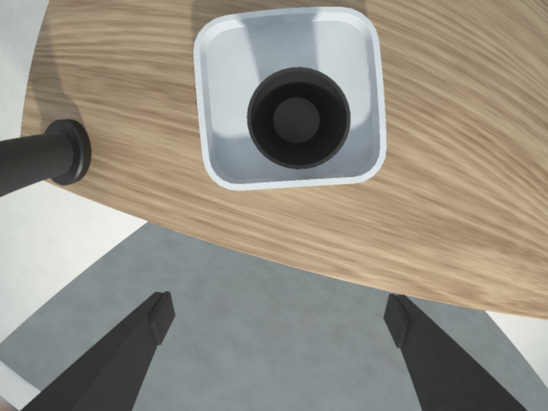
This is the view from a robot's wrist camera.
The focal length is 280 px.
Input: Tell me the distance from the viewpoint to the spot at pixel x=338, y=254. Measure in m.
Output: 0.330
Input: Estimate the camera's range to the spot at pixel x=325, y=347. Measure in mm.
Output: 653
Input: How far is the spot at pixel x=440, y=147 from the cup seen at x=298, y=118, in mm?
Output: 171
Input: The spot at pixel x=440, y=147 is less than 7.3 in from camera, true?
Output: Nope.
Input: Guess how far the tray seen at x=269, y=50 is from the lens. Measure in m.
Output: 0.267
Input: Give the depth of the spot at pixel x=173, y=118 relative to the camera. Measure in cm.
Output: 29.6
